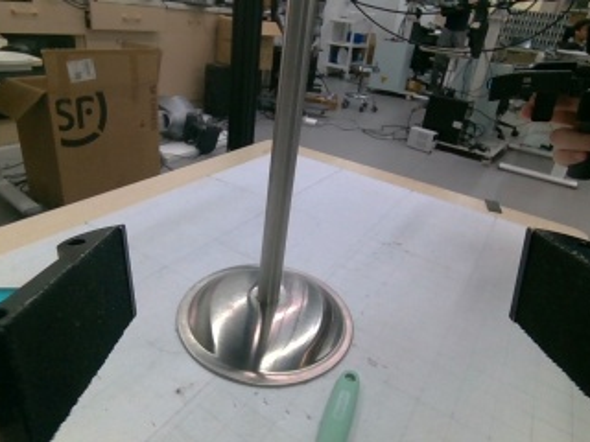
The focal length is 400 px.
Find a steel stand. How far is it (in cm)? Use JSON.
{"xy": [264, 323], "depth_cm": 32.7}
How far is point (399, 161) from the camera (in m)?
2.819
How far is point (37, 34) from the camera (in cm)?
226.2
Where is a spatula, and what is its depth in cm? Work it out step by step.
Position in the image: (340, 409)
Edge pixels: (327, 404), (355, 412)
Size in the image = √((355 − 327)² + (412 − 404)²) = 29 px
Real size ≈ 1.9 cm
Distance from the camera = focal length × real size ÷ size in the image = 400 × 1.9 ÷ 29 = 26.2 cm
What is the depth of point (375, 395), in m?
0.284
